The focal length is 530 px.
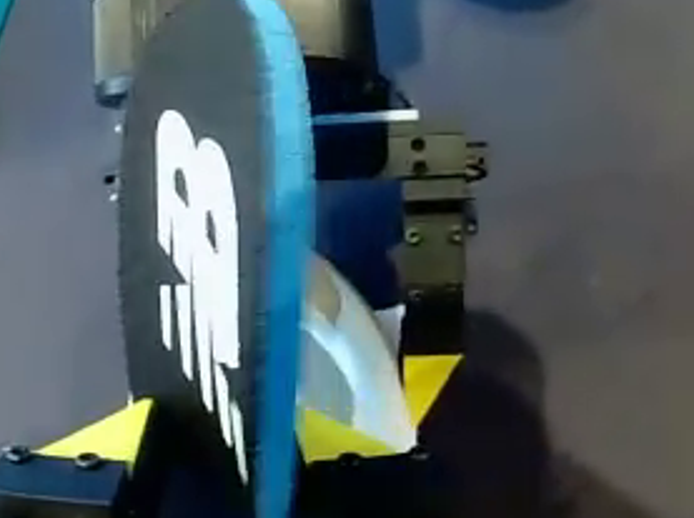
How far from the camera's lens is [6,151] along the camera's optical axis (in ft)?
1.012

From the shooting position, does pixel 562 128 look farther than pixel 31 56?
No

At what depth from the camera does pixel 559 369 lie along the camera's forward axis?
0.210 meters

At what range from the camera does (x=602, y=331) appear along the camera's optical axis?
212 millimetres

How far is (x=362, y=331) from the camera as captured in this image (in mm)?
145

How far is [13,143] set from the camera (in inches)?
12.16

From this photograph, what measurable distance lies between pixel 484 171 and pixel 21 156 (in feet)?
0.981

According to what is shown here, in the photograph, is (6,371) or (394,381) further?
(6,371)

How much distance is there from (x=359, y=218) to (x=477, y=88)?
0.305 feet

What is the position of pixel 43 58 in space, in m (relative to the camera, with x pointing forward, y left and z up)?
(0.335, 0.227, 0.153)

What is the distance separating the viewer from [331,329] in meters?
0.141

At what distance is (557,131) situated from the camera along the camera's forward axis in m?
0.244

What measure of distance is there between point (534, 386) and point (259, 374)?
0.169m

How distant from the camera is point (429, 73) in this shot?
0.267m

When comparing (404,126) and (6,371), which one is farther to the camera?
(6,371)

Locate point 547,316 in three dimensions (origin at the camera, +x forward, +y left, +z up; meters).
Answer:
(0.218, -0.088, -0.026)

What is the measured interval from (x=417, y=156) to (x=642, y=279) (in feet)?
0.441
